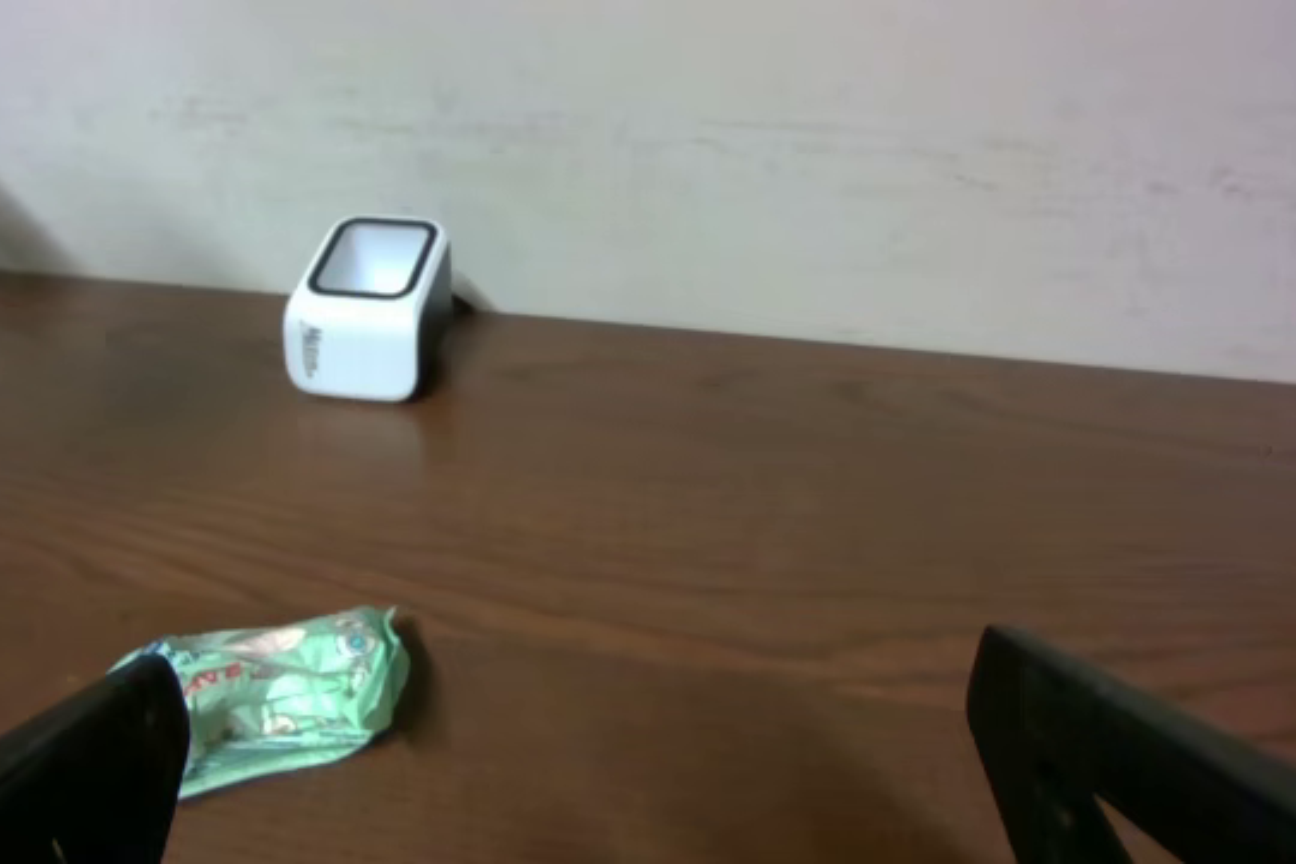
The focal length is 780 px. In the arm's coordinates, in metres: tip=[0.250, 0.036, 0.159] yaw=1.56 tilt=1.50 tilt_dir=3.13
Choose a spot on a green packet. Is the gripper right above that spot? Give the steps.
Green packet: at (291, 687)
Where the gripper would land: below the picture
Gap right in the picture ≈ -0.088 m
Gap up in the picture ≈ 0.116 m
Picture right, in the arm's axes = (cos(yaw), sin(yaw)) = (cos(1.56), sin(1.56)) = (0.011, 1.000)
Picture up, in the arm's axes = (-sin(yaw), cos(yaw)) = (-1.000, 0.011)
Move = gap right * picture right + gap up * picture up = -0.088 * (0.011, 1.000) + 0.116 * (-1.000, 0.011) = (-0.117, -0.087) m
Target = tip + move = (0.250, 0.036) + (-0.117, -0.087) = (0.133, -0.051) m
Length of the move = sqrt((-0.117)^2 + (-0.087)^2) = 0.146 m
Lined up (within 0.02 m)? 0.146 >= 0.02, so no
